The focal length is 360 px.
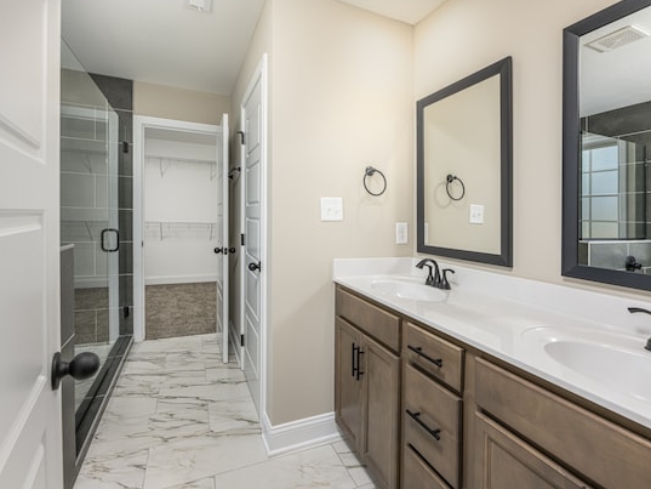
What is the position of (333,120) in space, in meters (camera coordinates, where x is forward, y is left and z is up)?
(2.01, -0.05, 0.70)

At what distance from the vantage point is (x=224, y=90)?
3.56 m

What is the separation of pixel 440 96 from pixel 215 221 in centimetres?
497

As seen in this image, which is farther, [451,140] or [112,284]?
[112,284]

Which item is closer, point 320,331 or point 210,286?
point 320,331

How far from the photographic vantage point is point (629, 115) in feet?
3.91

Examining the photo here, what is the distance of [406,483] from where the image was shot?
138 cm

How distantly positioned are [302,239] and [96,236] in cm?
170

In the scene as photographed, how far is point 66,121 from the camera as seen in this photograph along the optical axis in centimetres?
206

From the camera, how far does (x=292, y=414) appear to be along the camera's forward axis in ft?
6.51

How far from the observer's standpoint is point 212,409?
237 cm

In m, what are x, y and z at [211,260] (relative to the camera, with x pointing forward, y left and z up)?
(6.17, 1.96, -0.27)

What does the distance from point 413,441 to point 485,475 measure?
371 mm

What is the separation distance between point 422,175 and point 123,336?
3026 mm

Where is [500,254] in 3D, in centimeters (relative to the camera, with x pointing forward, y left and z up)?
(166, -82, -5)

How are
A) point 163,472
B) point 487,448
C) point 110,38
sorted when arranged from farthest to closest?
point 110,38 → point 163,472 → point 487,448

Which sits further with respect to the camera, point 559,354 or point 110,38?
point 110,38

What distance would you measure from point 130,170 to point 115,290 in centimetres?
112

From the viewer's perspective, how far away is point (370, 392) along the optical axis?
1.66m

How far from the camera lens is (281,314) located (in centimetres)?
195

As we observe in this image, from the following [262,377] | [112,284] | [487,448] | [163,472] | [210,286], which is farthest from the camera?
[210,286]

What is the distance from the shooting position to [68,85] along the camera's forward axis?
2091 mm

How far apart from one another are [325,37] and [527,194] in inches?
53.6
